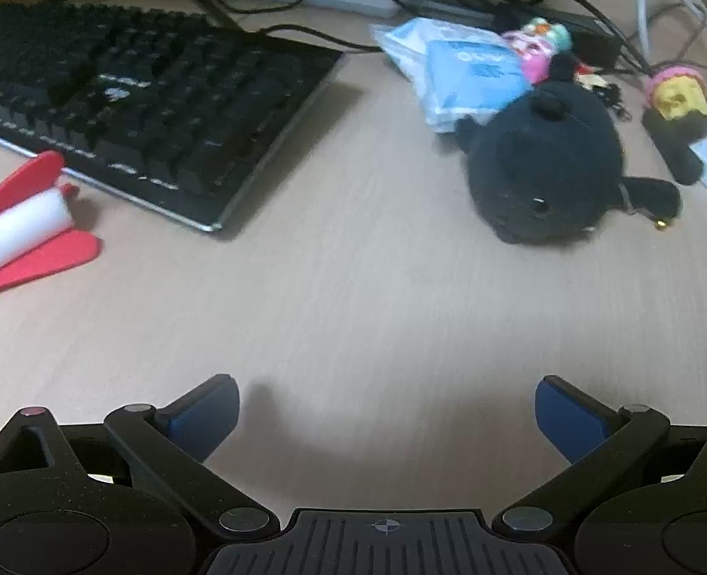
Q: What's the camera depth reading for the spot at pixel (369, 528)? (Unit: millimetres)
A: 62 mm
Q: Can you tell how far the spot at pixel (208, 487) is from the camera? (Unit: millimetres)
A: 72 mm
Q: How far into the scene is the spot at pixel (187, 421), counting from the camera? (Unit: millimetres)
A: 110 mm
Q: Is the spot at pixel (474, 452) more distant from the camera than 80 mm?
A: yes
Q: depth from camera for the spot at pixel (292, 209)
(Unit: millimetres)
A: 237 mm
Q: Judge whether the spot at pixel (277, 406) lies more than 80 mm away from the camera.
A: yes
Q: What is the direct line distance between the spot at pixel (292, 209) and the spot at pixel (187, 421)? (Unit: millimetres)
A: 146 mm
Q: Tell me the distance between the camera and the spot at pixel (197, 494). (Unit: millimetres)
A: 70 mm
